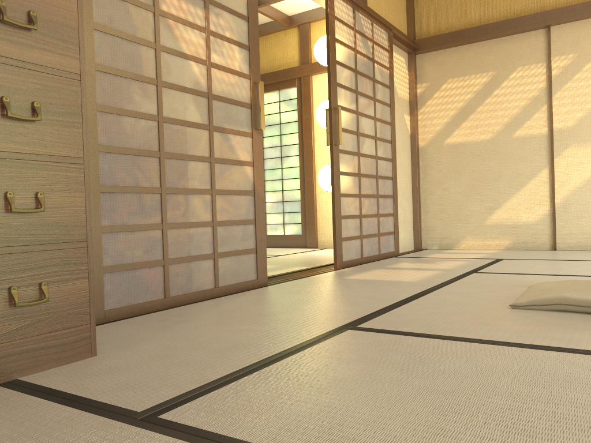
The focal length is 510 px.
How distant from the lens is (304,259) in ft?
16.5

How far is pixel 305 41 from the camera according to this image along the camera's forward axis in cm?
657

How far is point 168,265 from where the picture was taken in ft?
8.50

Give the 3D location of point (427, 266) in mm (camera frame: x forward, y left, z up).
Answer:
(3987, -1032, -353)

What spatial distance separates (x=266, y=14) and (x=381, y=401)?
588 cm

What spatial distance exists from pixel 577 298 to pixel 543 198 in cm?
342

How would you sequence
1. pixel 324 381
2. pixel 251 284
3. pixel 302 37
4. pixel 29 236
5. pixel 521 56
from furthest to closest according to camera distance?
pixel 302 37, pixel 521 56, pixel 251 284, pixel 29 236, pixel 324 381

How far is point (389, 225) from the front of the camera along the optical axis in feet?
16.4

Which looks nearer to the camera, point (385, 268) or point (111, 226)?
point (111, 226)

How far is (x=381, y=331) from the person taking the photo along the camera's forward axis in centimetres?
188

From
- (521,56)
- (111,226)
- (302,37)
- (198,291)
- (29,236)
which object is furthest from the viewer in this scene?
(302,37)

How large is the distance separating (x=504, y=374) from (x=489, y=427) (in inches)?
14.3

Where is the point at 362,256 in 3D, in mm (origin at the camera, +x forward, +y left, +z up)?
(4464, -581, -305)

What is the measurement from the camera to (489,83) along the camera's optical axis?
5.43m

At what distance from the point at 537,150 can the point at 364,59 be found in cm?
207

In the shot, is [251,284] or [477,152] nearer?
[251,284]

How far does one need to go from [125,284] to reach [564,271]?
2.77 m

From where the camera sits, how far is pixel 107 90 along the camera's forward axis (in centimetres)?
232

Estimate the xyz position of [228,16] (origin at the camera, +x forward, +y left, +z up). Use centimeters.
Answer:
(303, 40, 122)

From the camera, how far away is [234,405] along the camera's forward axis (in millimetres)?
1199

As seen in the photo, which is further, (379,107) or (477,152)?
(477,152)

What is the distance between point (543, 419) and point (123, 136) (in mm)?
2032

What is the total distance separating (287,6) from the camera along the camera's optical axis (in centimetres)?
636
